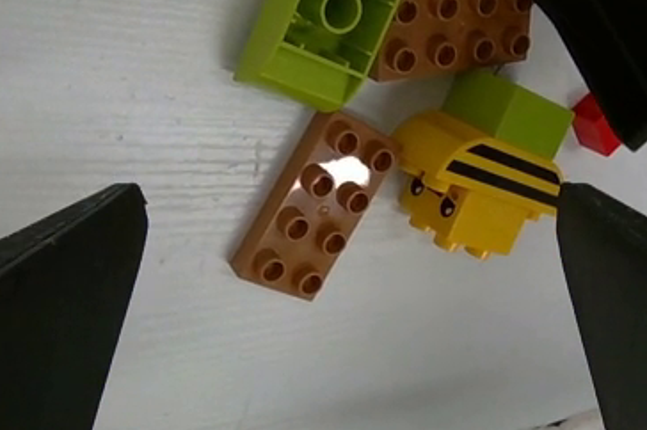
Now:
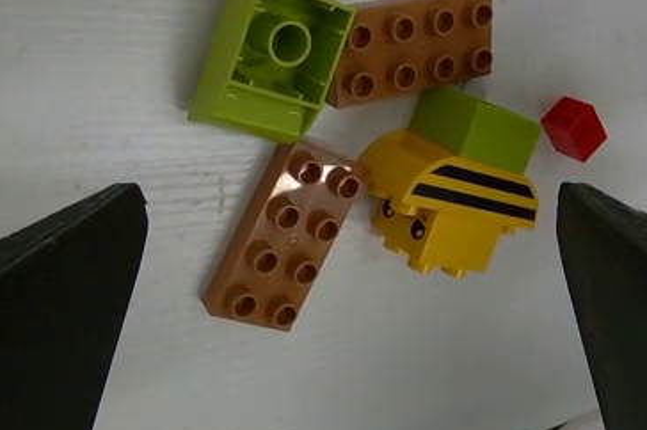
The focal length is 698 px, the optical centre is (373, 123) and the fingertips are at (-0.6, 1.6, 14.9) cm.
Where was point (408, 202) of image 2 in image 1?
[441, 178]
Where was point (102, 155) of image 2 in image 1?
[147, 108]
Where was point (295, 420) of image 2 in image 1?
[310, 391]
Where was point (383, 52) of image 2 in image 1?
[426, 28]
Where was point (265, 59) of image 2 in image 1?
[315, 25]
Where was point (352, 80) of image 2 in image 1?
[395, 54]
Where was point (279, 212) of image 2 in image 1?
[315, 180]
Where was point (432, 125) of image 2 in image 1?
[466, 106]
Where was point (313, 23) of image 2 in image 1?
out of view
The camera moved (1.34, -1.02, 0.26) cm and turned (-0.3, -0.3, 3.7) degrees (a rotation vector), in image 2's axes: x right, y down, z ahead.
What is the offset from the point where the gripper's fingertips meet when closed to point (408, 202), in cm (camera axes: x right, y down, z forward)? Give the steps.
Match in image 1: (441, 178)
Lens distortion: small
Without the rotation = (441, 178) rotated by (0.3, 0.3, -3.7) degrees = (448, 170)
Disparity in x = 448 − 408 = 40 px
Pixels from centre = 448 − 373 = 75 px
Depth = (focal length × move right − pixels from centre × move ahead) / disparity = (698 × 1.34 − 75 × 0.26) / 40 = (935.32 − 19.5) / 40 = 915.82 / 40 = 22.9 cm
Right of the camera = (x − centre x) × depth / focal length = (408 − 373) × 22.9 / 698 = 1.1 cm
Down from the camera = (y − centre y) × depth / focal length = (202 − 123) × 22.9 / 698 = 2.6 cm
Offset = (right, down, depth) − fingertips = (1.1, 2.6, 22.9) − (-0.6, 1.6, 14.9) = (1.7, 1.0, 8.0) cm
Between the fingers? no
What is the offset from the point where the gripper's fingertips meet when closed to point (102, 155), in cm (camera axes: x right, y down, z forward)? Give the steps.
Match in image 1: (147, 108)
Lens distortion: small
Without the rotation = (147, 108) rotated by (0.3, 0.3, -3.7) degrees = (150, 119)
Disparity in x = 150 − 102 = 48 px
Pixels from centre = 150 − 373 = -223 px
Depth = (focal length × move right − pixels from centre × move ahead) / disparity = (698 × 1.34 − (-223) × 0.26) / 48 = (935.32 − (-57.98)) / 48 = 993.3 / 48 = 20.7 cm
Right of the camera = (x − centre x) × depth / focal length = (102 − 373) × 20.7 / 698 = -8.0 cm
Down from the camera = (y − centre y) × depth / focal length = (155 − 123) × 20.7 / 698 = 0.9 cm
Offset = (right, down, depth) − fingertips = (-8.0, 0.9, 20.7) − (-0.6, 1.6, 14.9) = (-7.4, -0.7, 5.8) cm
Between the fingers? no
